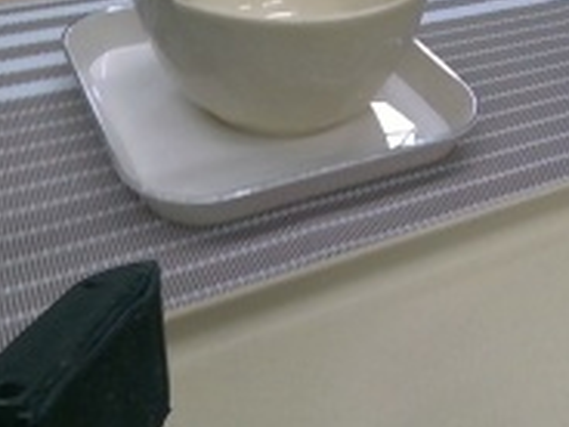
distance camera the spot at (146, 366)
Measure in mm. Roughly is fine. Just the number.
90
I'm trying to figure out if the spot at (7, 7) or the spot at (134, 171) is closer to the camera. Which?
spot at (134, 171)
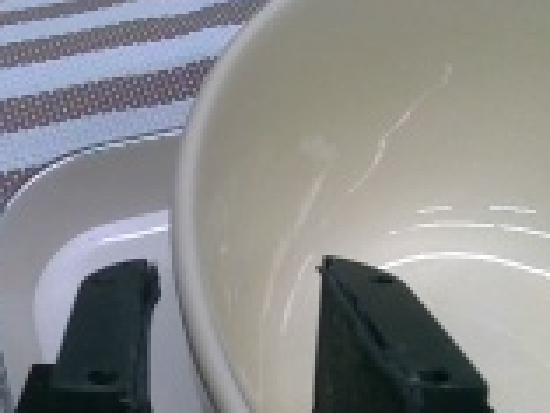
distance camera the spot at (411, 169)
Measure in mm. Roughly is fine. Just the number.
147
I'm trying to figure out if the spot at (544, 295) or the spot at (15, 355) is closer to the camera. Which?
spot at (15, 355)
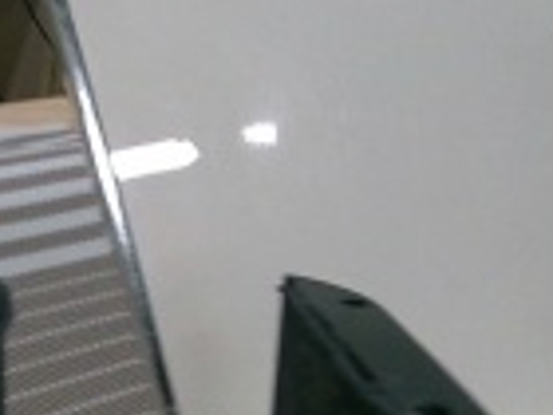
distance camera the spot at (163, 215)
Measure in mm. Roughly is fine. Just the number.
148
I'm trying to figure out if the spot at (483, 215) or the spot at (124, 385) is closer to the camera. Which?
spot at (483, 215)
